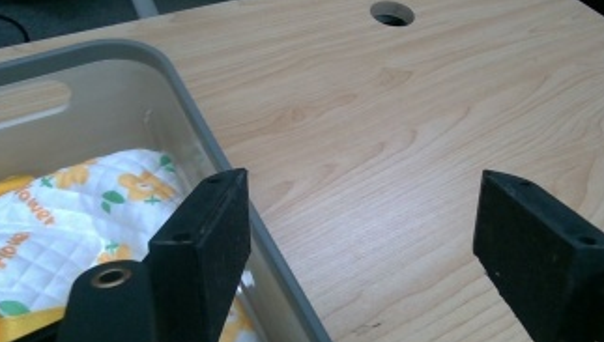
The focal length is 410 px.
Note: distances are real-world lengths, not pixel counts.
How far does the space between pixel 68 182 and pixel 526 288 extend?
0.234 meters

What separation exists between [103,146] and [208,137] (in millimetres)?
117

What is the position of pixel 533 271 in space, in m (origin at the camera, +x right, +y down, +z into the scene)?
(0.046, 0.020, 0.077)

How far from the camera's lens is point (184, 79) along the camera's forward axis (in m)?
0.356

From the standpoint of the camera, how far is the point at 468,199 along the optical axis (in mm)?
296

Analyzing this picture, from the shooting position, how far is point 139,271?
70mm

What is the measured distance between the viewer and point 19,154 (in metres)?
0.256

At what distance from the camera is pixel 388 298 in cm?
24.8

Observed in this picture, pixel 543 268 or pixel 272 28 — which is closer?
pixel 543 268

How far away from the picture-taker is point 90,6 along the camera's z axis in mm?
1500

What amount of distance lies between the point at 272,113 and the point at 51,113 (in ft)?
0.503

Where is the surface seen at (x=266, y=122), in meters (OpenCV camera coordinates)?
(-0.028, -0.039, 0.331)

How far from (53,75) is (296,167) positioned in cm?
16.1

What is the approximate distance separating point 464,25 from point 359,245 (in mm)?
303

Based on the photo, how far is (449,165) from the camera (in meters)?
0.315

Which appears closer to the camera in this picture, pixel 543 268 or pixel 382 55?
pixel 543 268

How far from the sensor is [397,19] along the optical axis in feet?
1.481

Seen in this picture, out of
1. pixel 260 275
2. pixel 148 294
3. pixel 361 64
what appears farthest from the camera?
pixel 361 64

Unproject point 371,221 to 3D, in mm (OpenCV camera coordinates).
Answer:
(49, 35, 281)

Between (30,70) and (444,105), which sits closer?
(30,70)

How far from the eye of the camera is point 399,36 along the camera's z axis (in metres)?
0.416

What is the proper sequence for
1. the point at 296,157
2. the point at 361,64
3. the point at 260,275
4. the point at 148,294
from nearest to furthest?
1. the point at 148,294
2. the point at 260,275
3. the point at 296,157
4. the point at 361,64

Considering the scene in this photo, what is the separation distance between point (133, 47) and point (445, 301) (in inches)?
9.53
